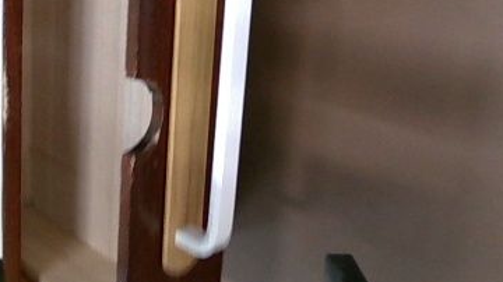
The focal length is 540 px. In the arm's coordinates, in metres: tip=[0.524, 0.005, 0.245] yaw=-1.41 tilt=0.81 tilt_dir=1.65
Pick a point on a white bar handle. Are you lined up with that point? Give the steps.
White bar handle: pixel (225, 101)
Going straight down, the gripper lands at: (464, 118)
Gap right in the picture ≈ -0.065 m
Gap up in the picture ≈ 0.022 m
Picture right, in the arm's axes = (cos(yaw), sin(yaw)) = (cos(-1.41), sin(-1.41)) = (0.160, -0.987)
Picture up, in the arm's axes = (-sin(yaw), cos(yaw)) = (0.987, 0.160)
Move = gap right × picture right + gap up × picture up = -0.065 × (0.160, -0.987) + 0.022 × (0.987, 0.160) = (0.011, 0.068) m
Goal = tip + move = (0.524, 0.005) + (0.011, 0.068) = (0.535, 0.073) m
Distance to move = √(0.011² + 0.068²) = 0.069 m
Lined up (within 0.02 m)? 0.069 ≥ 0.02, so no
